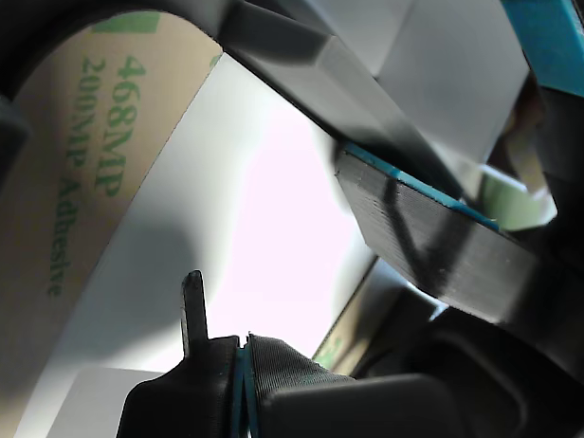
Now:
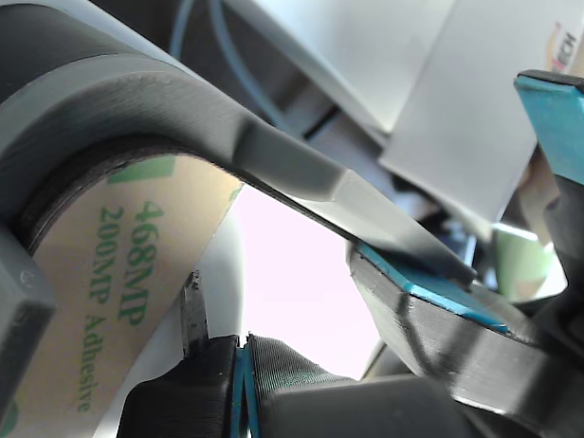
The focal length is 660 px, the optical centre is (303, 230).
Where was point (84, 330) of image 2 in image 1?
[58, 195]
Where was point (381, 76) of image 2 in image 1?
[365, 20]
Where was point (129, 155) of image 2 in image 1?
[115, 7]
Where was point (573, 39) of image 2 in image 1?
out of view
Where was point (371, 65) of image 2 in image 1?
[355, 9]
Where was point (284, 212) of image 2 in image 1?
[268, 94]
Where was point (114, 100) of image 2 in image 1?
out of view
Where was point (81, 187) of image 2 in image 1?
[64, 35]
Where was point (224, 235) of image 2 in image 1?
[206, 108]
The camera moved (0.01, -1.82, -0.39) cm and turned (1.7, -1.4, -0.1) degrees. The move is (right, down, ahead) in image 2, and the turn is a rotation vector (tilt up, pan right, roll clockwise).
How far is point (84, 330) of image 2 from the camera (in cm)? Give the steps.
Same point in image 1: (58, 195)
Lens distortion: too large to triangulate
Depth ~ 9.6 cm
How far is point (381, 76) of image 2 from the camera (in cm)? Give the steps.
Same point in image 1: (365, 20)
Lens distortion: too large to triangulate
Depth ~ 30.6 cm
